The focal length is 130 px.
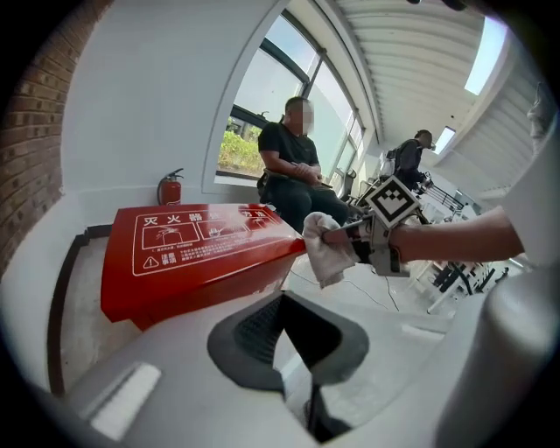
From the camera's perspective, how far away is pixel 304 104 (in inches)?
29.79

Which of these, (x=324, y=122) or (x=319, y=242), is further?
(x=324, y=122)

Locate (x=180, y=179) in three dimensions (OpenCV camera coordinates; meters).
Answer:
(-0.735, -0.330, 0.802)

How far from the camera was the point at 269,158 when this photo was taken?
82.1 cm

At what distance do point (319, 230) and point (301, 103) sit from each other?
1.01 meters

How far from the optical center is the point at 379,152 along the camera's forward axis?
3.55 meters

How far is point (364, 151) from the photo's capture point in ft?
10.12

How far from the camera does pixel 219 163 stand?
125.3 cm

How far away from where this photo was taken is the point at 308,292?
834mm

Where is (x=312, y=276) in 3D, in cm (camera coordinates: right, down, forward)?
(24.7, 40.9, 98.3)

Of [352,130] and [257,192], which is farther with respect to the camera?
[352,130]

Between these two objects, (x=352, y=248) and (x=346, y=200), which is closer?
(x=352, y=248)

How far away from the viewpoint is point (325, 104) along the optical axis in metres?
1.66

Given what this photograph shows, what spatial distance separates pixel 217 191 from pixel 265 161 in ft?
1.66

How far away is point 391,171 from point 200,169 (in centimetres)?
196.1

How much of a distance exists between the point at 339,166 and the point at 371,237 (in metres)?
3.41

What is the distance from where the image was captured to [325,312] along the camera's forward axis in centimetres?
6.9

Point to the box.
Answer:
(196, 249)

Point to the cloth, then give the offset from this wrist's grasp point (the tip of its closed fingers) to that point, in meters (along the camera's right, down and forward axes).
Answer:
(325, 253), offset (0.091, 0.010, 0.172)
